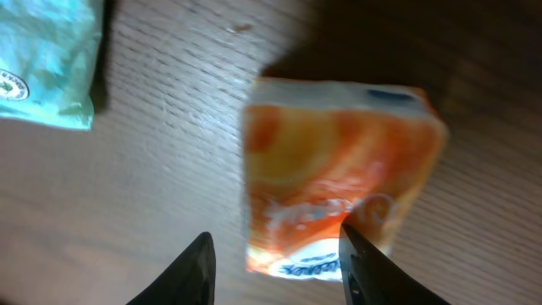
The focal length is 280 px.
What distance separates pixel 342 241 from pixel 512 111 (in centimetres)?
6.7

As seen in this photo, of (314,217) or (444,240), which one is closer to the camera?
(314,217)

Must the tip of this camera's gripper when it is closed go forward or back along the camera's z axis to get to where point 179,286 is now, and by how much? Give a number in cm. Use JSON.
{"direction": "back", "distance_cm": 3.3}

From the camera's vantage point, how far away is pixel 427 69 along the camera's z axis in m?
0.082

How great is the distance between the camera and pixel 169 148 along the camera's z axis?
116 millimetres

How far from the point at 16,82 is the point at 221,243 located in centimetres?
11.1

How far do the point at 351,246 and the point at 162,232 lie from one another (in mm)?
114

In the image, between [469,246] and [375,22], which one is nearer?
[375,22]

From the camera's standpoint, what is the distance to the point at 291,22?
0.263ft

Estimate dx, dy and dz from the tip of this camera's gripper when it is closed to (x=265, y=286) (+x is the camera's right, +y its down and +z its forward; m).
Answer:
(-0.002, 0.049, 0.075)

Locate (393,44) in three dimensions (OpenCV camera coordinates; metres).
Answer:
(0.036, -0.031, 0.079)

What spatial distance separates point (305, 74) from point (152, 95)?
0.057 metres

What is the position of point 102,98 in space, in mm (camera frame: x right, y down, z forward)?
(-65, -21, 107)

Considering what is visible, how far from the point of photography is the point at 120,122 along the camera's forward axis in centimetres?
11.2

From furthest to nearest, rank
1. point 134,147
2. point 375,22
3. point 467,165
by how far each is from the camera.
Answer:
point 134,147 → point 467,165 → point 375,22

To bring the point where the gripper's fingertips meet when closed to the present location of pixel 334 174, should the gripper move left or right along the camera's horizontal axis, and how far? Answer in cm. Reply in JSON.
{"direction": "right", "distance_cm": 1.9}

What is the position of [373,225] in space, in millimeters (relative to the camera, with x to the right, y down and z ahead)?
(35, 25, 91)

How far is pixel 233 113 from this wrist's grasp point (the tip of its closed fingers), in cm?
5.1

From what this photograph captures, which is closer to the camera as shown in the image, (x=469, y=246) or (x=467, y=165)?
(x=467, y=165)

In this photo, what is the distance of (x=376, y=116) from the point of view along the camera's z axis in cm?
7.2

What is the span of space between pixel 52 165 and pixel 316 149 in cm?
13.5

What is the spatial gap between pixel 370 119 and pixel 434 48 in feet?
0.099

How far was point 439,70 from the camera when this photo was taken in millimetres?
81

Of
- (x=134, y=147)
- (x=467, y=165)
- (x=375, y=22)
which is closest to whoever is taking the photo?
(x=375, y=22)

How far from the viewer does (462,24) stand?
0.242 feet

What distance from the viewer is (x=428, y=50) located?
0.258 ft

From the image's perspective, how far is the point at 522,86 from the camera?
0.080 m
